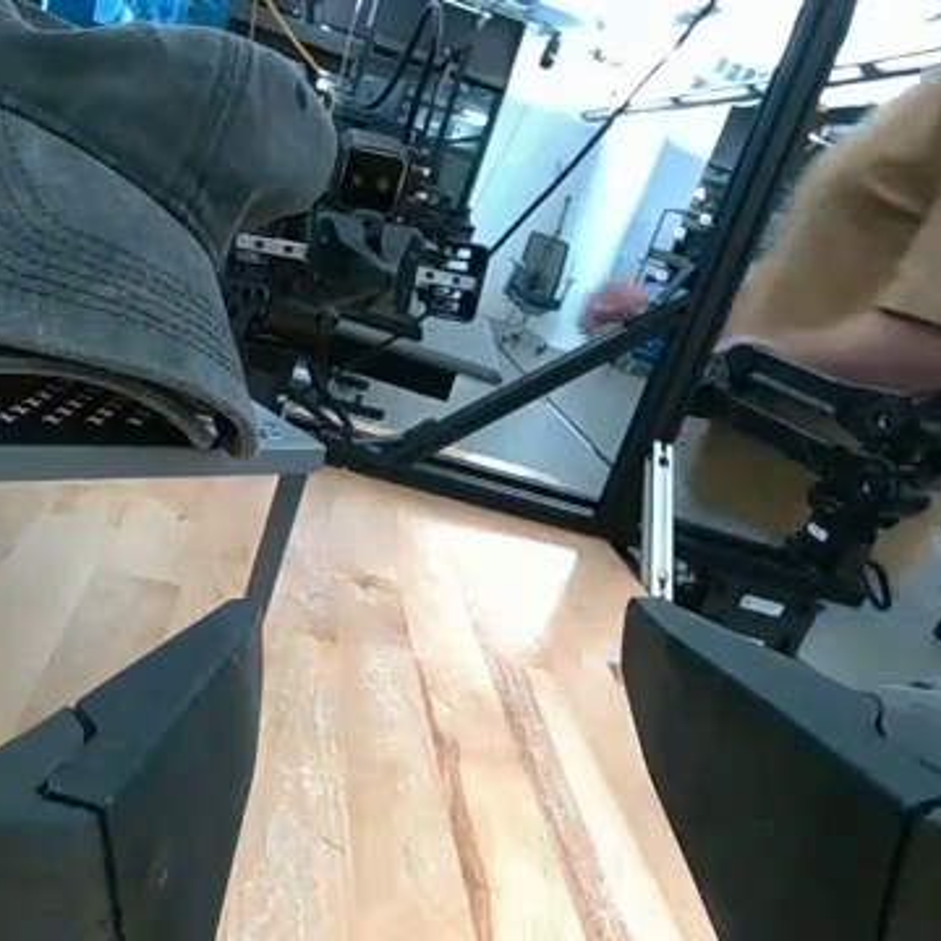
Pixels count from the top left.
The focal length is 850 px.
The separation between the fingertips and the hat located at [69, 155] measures 194 mm.
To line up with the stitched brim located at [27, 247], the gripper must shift left.
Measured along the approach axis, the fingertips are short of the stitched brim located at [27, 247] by 133 mm.
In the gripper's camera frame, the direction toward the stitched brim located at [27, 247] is up.
